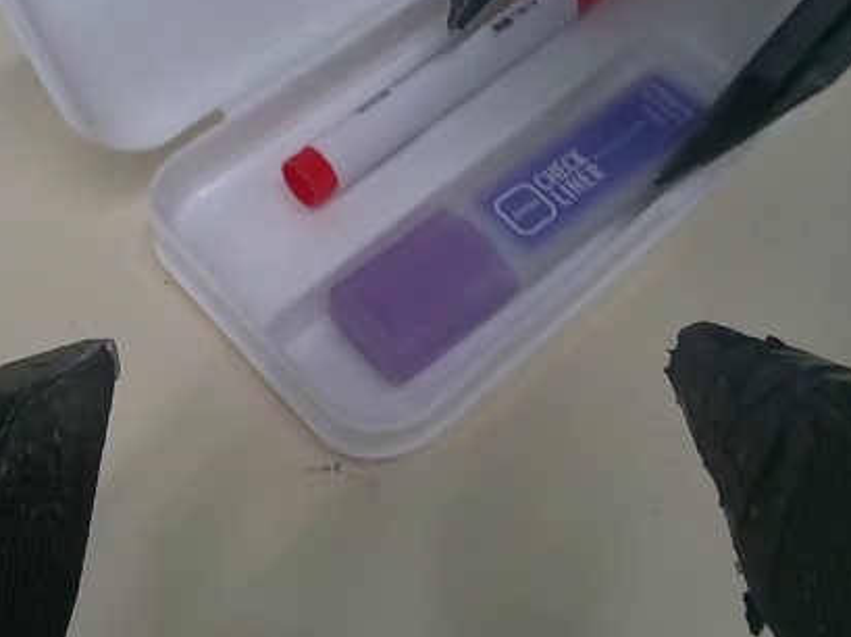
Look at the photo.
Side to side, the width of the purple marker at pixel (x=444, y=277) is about 2.4 centimeters.
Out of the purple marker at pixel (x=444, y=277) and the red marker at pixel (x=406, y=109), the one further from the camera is the red marker.
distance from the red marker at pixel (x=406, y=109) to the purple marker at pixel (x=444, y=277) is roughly 5.8 centimeters
